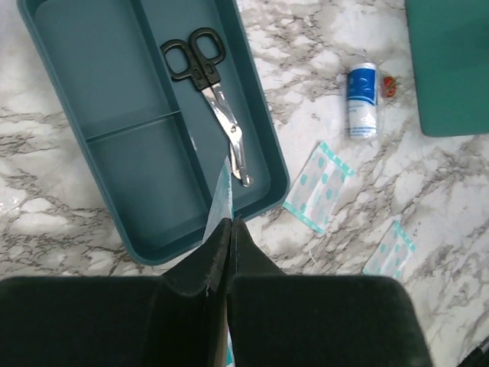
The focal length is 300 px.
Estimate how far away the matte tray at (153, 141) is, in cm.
24.7
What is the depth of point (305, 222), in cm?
33.3
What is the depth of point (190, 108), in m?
0.27
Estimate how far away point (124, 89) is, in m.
0.24
